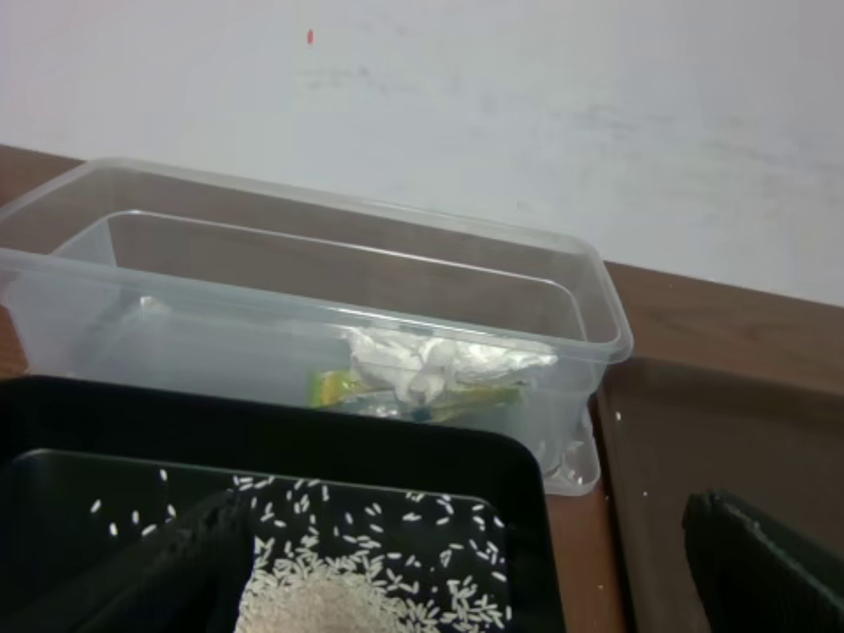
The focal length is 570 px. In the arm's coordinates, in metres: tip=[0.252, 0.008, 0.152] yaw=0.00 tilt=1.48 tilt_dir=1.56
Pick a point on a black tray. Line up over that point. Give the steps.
Black tray: pixel (41, 445)
Spot straight below the gripper: below the image
Gap right in the image ≈ -0.186 m
Gap up in the image ≈ 0.146 m
Image right, in the arm's axes = (cos(yaw), sin(yaw)) = (cos(0.00), sin(0.00)) = (1.000, 0.000)
Image up, in the arm's axes = (-sin(yaw), cos(yaw)) = (0.000, 1.000)
Move = gap right * image right + gap up * image up = -0.186 * (1.000, 0.000) + 0.146 * (0.000, 1.000) = (-0.186, 0.146) m
New position = tip + move = (0.252, 0.008) + (-0.186, 0.146) = (0.066, 0.154) m
Distance to move = sqrt((-0.186)^2 + 0.146^2) = 0.236 m
Already lined up (within 0.02 m)? 0.236 >= 0.02, so no
